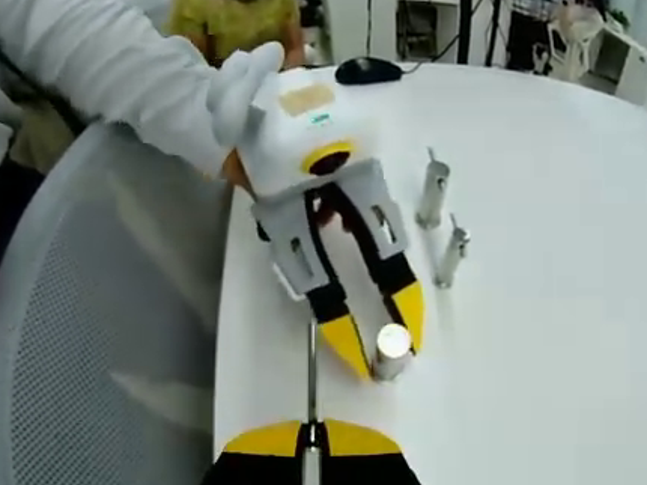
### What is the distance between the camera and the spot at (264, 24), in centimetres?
81.6 centimetres

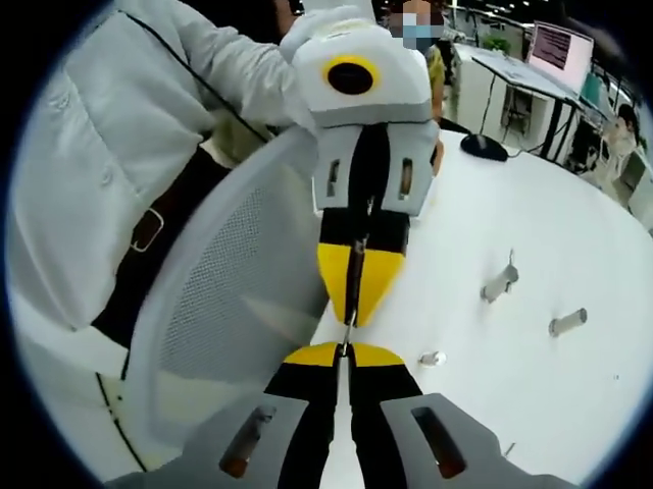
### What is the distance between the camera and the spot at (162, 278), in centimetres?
15.9 centimetres

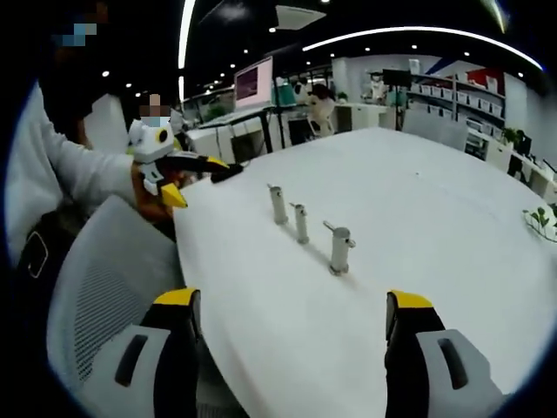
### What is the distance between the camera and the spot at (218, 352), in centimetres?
14.7 centimetres

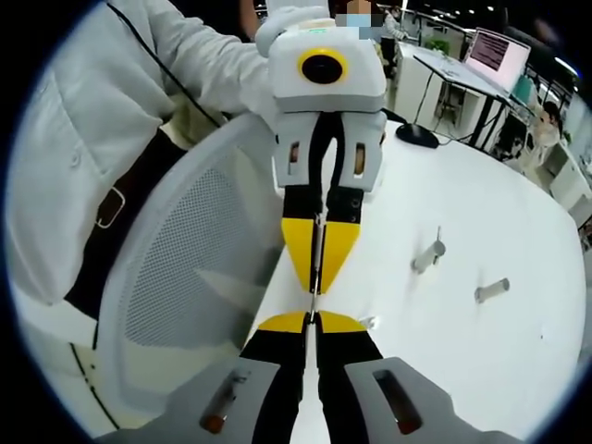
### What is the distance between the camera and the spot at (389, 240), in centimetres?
26.6 centimetres

